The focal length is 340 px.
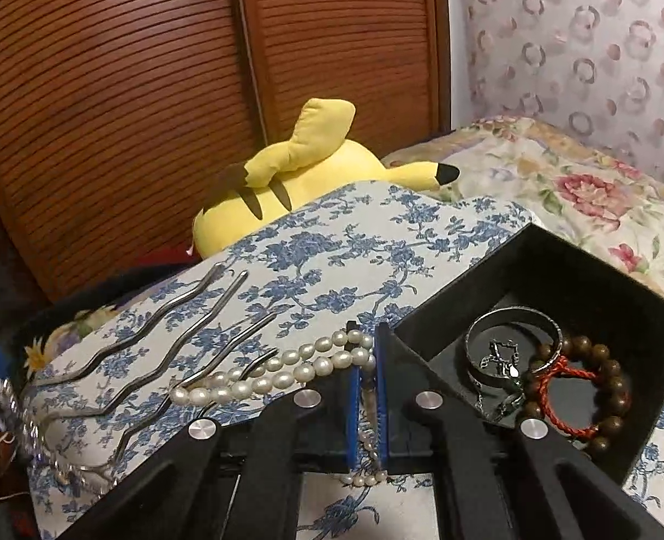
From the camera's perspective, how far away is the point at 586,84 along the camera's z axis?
4.030ft

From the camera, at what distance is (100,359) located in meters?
0.24

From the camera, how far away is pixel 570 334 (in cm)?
18.1

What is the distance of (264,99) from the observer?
0.74 meters

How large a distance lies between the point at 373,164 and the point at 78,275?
0.74 m

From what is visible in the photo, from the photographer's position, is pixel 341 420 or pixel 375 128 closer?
pixel 341 420

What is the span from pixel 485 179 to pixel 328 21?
625 mm

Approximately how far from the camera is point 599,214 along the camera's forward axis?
2.250ft

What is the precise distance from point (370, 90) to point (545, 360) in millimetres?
977

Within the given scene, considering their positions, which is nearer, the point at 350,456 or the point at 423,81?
the point at 350,456

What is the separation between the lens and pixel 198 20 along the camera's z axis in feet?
1.86

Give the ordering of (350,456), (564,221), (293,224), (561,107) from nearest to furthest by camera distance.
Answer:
(350,456), (293,224), (564,221), (561,107)

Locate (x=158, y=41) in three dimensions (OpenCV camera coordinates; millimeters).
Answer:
(-400, -486, 540)

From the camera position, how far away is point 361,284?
0.854 feet

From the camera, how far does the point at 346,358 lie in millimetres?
95

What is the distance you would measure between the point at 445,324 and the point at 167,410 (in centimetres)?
19.2

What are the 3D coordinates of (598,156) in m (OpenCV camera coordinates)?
(0.988, -0.414, 0.912)

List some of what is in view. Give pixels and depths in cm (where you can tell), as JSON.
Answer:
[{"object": "pearl necklace", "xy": [271, 375]}, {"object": "black box", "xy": [576, 263], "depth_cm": 16.7}, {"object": "silver hair comb", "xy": [177, 350], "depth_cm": 23.9}, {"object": "silver bangle", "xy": [513, 318]}]
